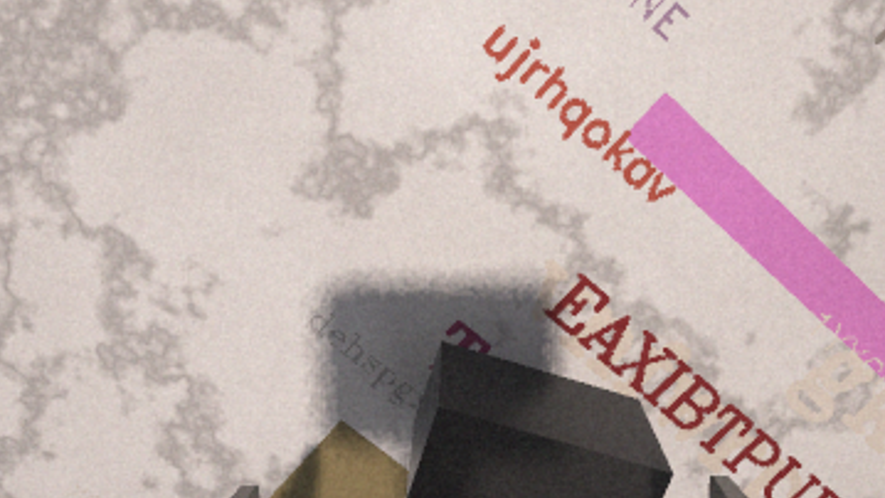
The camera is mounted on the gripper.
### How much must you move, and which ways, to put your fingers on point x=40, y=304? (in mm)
109 mm to the left, 6 mm up, 78 mm forward

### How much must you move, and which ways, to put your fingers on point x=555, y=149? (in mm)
18 mm to the right, 44 mm up, 81 mm forward

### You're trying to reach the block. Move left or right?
right

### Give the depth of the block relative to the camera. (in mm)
186 mm

